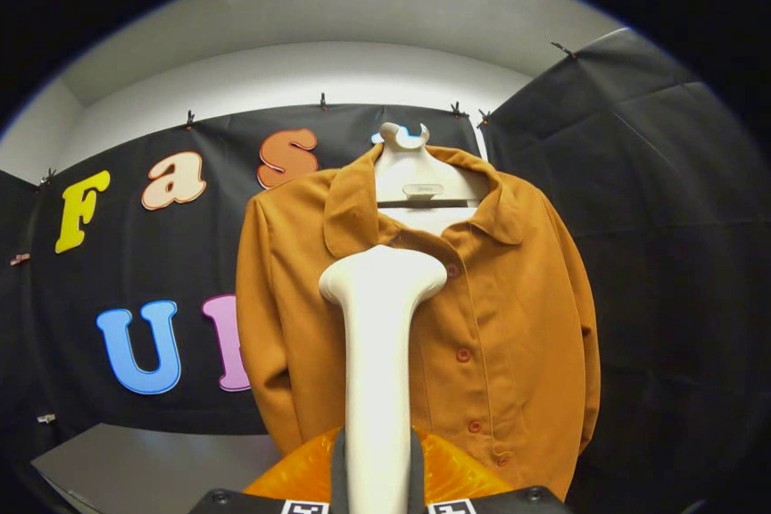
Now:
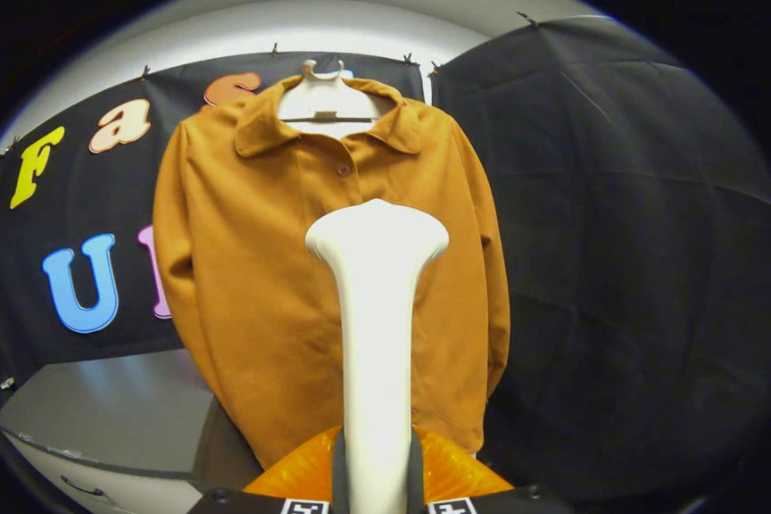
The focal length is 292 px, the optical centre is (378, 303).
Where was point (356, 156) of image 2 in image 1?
[463, 253]
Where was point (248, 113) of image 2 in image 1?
[338, 198]
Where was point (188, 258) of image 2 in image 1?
[284, 367]
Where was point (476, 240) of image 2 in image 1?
[577, 331]
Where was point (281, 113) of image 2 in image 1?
[376, 200]
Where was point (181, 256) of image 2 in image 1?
[276, 365]
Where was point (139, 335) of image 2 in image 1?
[205, 403]
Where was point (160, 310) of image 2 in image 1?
[227, 383]
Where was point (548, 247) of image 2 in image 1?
[625, 312]
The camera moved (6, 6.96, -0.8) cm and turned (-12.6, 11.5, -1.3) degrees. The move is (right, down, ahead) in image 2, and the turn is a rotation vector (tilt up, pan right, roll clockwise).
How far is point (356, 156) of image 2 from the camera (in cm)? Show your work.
Same point in image 1: (463, 253)
Lens distortion: too large to triangulate
Depth by eye ≈ 30.1 cm
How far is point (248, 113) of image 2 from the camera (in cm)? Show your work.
Same point in image 1: (338, 198)
Lens distortion: too large to triangulate
Depth by eye ≈ 26.0 cm
